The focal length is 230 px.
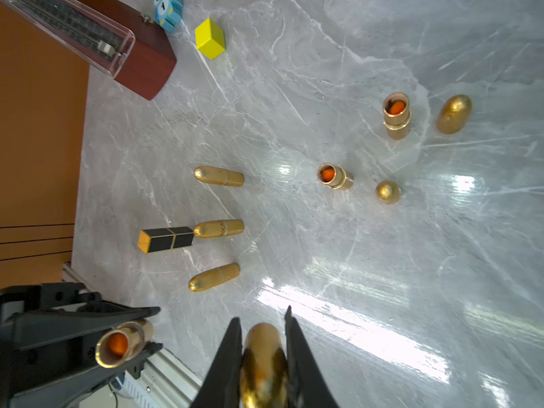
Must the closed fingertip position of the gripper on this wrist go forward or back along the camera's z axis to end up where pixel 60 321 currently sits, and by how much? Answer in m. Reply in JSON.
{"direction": "forward", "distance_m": 0.052}

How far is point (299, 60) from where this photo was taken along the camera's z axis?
0.266 meters

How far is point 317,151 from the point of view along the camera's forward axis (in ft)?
0.827

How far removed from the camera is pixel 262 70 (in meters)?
0.291

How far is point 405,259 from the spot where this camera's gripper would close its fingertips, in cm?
16.5

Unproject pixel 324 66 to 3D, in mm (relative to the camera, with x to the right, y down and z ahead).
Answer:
(57, -141, 250)

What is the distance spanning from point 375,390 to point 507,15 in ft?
1.018

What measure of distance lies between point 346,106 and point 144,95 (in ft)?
1.183

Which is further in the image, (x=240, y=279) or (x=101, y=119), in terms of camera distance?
(x=101, y=119)

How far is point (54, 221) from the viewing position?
57.5 centimetres

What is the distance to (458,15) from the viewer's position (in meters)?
0.192

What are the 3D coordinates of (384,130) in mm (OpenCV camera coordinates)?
(106, -65, 219)

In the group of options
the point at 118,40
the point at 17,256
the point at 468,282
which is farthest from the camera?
the point at 17,256

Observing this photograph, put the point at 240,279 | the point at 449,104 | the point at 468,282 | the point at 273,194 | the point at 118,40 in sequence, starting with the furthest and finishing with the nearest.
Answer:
the point at 118,40, the point at 240,279, the point at 273,194, the point at 468,282, the point at 449,104

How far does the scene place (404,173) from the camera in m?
0.210

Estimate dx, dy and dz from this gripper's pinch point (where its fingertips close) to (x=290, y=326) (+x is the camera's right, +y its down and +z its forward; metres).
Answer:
(0.010, -0.005, -0.007)

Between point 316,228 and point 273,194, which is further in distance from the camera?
point 273,194

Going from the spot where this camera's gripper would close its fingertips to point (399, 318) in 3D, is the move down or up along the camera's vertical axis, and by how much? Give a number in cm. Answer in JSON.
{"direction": "down", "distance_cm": 4.7}

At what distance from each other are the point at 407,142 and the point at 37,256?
0.814 meters

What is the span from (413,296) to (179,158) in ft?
1.166

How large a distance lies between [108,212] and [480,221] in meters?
0.604

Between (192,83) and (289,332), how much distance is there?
0.379 meters

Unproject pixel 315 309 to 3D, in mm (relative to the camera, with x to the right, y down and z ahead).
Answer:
(46, 106, 250)

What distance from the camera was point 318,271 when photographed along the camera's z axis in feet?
0.818

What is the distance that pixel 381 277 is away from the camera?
8.58 inches

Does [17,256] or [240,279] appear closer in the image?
[240,279]

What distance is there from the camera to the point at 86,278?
0.543 meters
